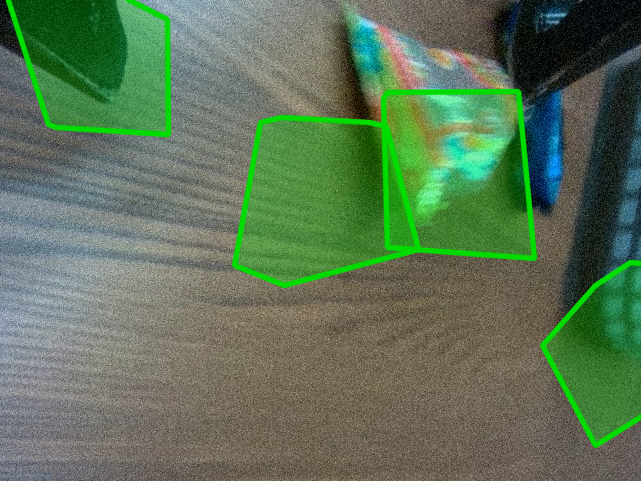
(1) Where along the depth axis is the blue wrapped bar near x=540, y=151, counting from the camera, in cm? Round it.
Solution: 38 cm
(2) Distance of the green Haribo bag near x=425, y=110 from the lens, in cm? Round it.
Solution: 27 cm
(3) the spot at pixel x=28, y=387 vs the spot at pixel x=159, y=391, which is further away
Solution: The spot at pixel x=159, y=391
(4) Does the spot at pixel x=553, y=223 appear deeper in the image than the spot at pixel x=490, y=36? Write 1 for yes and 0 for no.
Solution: 1
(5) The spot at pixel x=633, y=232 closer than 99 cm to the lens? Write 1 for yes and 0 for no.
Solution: 1
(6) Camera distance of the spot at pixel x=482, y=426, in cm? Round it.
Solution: 40 cm
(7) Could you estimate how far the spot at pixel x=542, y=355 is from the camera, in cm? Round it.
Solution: 46 cm
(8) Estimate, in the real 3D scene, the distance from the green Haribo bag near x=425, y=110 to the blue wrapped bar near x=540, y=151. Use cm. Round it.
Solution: 16 cm
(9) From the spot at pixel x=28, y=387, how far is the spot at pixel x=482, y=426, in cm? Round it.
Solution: 35 cm
